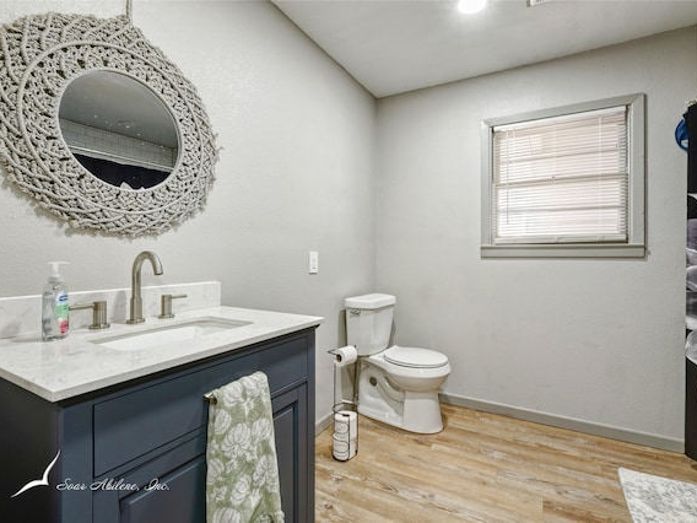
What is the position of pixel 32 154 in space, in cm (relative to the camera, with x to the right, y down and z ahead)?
(-86, -29, 102)

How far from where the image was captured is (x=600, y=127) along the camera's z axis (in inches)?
83.8

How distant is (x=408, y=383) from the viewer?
2124mm

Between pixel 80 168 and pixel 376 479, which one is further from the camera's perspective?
pixel 376 479

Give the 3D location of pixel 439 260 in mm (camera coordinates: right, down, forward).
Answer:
(662, -3, 2582)

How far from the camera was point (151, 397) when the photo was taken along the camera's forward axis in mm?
773

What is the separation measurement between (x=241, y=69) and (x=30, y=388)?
1.49 meters

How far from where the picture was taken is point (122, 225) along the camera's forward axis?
4.03ft

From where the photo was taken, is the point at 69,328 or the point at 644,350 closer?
the point at 69,328

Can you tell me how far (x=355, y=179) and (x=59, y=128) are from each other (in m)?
1.74

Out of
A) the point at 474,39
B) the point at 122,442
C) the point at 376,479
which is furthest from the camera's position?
the point at 474,39

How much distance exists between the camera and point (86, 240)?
45.4 inches

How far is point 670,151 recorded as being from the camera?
192 centimetres

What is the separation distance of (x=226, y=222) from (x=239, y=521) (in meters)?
1.11

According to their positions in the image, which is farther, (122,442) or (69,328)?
(69,328)

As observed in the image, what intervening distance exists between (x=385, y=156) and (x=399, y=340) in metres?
1.43

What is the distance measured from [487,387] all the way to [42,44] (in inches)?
106

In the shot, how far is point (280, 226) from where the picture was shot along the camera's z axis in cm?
190

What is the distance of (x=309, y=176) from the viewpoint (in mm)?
2110

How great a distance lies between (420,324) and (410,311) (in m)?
0.12

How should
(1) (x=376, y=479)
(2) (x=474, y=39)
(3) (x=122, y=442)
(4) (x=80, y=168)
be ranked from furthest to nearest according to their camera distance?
1. (2) (x=474, y=39)
2. (1) (x=376, y=479)
3. (4) (x=80, y=168)
4. (3) (x=122, y=442)

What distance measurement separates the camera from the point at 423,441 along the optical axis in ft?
6.79

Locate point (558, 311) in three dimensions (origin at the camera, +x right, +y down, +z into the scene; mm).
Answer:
(1314, 311, 2209)
